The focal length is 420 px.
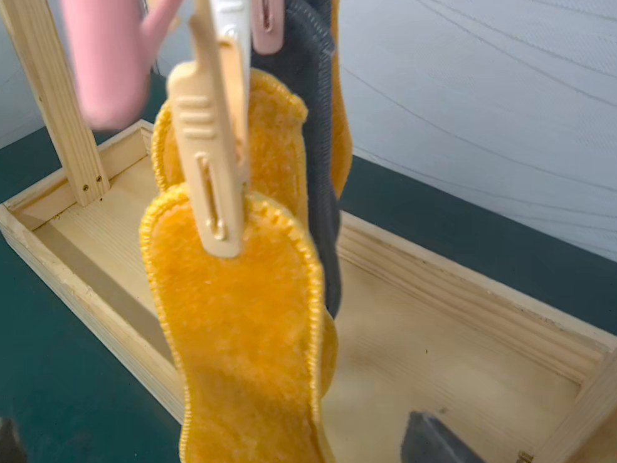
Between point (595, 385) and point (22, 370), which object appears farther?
point (22, 370)

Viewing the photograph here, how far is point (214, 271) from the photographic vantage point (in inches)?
4.53

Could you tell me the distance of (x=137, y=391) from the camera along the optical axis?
362 mm

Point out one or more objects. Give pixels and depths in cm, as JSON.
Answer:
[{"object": "lowest mustard insole", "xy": [249, 374], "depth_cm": 13.4}]

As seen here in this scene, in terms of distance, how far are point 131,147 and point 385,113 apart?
1.174 feet

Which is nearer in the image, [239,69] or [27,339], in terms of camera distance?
[239,69]

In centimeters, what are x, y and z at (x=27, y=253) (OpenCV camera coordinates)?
(-31.1, 2.5, 41.4)

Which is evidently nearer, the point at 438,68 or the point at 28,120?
the point at 438,68

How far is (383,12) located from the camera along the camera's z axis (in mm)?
507

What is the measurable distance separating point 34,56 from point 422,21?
0.418m

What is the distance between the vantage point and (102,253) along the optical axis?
46.6 centimetres

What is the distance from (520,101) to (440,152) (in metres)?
0.102

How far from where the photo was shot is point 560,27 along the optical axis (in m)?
0.428

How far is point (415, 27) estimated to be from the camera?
0.498 metres

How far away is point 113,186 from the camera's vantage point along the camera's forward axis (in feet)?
1.822

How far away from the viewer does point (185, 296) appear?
120mm

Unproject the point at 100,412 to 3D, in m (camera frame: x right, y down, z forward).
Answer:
(-0.180, 0.147, 0.345)

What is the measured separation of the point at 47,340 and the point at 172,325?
34.8 centimetres
